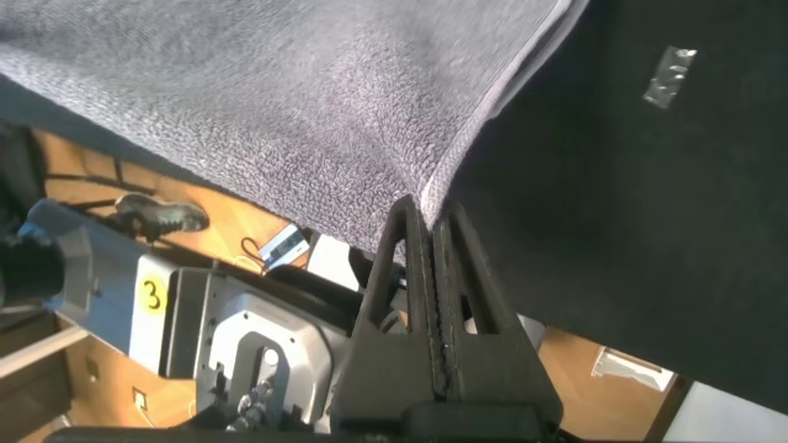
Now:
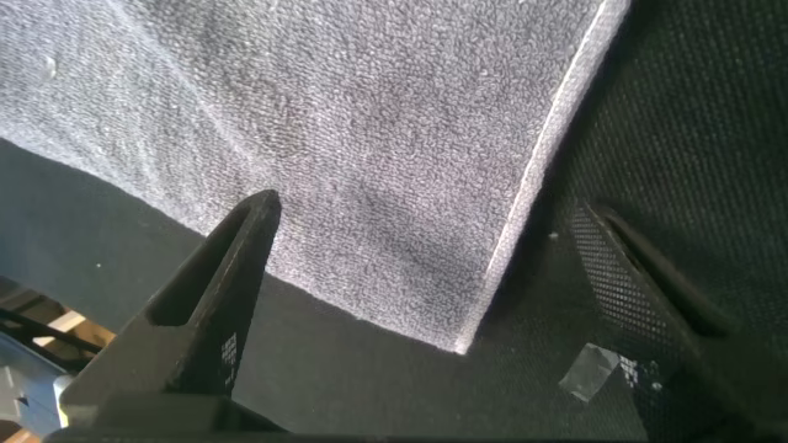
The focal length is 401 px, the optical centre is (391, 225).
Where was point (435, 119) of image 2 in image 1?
out of view
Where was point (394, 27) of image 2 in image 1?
out of view
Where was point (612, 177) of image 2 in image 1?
out of view
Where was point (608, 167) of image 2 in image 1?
out of view
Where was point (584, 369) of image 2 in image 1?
[660, 78]
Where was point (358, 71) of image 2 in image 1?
out of view
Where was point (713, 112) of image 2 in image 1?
out of view
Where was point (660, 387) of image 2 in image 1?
on the gripper
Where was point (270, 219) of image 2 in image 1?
on the gripper
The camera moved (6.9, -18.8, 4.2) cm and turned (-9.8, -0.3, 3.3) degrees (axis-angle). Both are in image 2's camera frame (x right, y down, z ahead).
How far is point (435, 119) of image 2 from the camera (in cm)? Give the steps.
Match in image 1: out of view, so can't triangulate
Depth ≈ 13.5 cm
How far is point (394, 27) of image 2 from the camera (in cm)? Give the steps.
Match in image 1: out of view, so can't triangulate
Depth ≈ 12.5 cm
